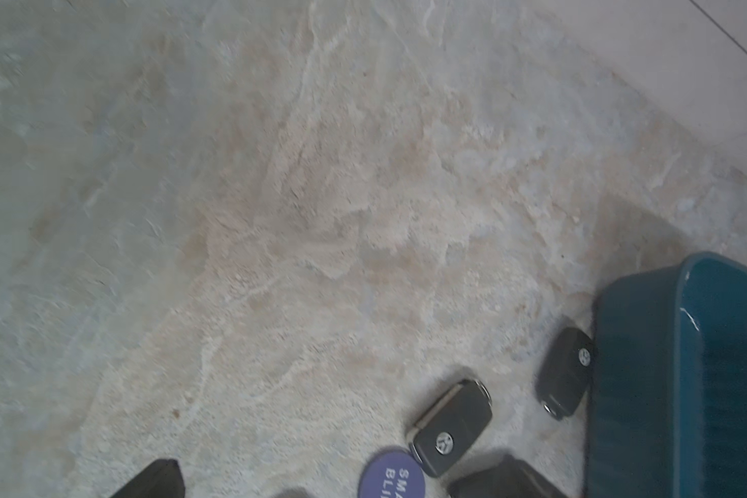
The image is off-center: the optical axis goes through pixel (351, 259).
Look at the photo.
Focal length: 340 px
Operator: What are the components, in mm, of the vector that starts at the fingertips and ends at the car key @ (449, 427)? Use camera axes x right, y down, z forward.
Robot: (71, 41, 127)
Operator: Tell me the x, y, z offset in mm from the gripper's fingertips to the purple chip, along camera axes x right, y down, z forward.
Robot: (33, 71, 123)
